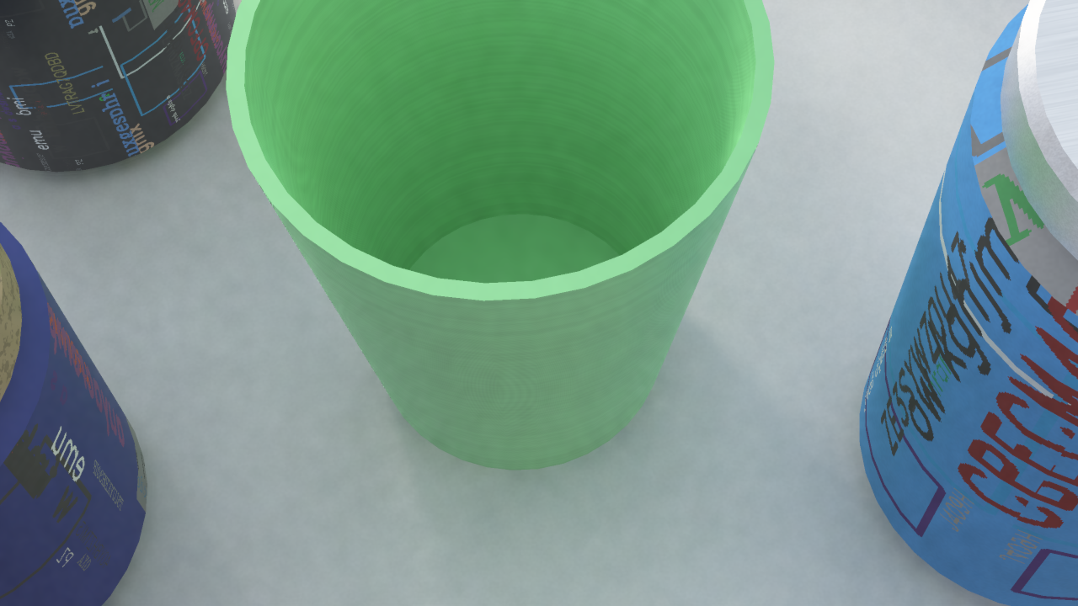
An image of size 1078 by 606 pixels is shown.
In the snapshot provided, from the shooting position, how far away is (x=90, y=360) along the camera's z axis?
33.5 centimetres

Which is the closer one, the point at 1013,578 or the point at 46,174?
the point at 1013,578

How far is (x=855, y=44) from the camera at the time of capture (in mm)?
417

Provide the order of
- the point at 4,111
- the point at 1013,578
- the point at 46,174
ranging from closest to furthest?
the point at 1013,578 < the point at 4,111 < the point at 46,174

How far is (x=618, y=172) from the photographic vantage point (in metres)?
0.367

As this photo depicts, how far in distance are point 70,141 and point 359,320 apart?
0.117 meters

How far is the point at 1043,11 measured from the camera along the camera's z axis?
0.248 metres

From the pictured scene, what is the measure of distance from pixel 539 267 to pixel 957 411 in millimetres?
117

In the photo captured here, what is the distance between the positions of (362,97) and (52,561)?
0.344 feet

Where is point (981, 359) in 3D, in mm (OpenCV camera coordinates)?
(71, 9, 281)

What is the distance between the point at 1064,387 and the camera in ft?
0.872

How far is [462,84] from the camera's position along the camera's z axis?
35.4cm

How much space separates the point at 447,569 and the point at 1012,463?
0.122 metres

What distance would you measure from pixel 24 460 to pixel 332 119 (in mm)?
86

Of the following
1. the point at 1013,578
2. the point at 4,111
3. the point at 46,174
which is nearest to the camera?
the point at 1013,578

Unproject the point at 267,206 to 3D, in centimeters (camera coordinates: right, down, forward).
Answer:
(-6.2, -2.2, 40.0)

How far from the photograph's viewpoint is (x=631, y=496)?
1.206ft

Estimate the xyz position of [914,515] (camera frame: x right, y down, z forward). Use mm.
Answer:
(74, 42, 343)

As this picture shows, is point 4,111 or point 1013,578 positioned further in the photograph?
point 4,111

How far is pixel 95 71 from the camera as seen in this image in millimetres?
369

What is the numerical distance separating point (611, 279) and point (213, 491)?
0.136 metres

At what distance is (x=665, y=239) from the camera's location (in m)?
0.271
